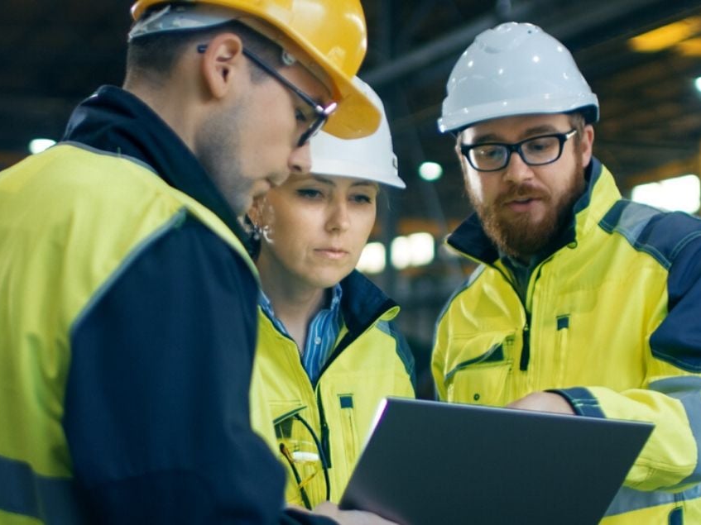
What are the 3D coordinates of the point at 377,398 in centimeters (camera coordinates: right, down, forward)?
(6, 31, 246)

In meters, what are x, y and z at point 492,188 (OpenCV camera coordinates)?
(0.35, -0.18, 2.60)

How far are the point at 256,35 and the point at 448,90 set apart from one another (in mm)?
1410

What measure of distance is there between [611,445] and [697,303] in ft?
1.74

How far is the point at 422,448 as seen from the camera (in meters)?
1.64

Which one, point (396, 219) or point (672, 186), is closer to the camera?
point (396, 219)

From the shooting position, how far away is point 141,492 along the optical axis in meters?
1.14

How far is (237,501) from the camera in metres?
1.17

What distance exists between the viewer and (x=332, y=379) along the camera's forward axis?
94.7 inches

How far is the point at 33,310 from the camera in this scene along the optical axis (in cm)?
122

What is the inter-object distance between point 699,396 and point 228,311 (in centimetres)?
115

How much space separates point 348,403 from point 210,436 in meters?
1.26

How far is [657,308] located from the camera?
2184 millimetres

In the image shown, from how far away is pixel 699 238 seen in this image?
2208mm

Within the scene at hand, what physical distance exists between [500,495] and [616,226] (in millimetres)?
867

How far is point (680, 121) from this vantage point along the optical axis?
19700 millimetres

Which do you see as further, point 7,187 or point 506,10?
point 506,10

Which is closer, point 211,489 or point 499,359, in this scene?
point 211,489

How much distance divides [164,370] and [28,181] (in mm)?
334

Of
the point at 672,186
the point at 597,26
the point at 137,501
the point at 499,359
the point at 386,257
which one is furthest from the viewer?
the point at 672,186

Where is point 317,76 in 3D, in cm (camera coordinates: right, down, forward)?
(-5, -27, 157)

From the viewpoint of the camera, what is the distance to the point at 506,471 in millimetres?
1692

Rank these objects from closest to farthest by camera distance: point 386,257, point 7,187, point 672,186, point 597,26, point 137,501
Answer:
1. point 137,501
2. point 7,187
3. point 597,26
4. point 386,257
5. point 672,186
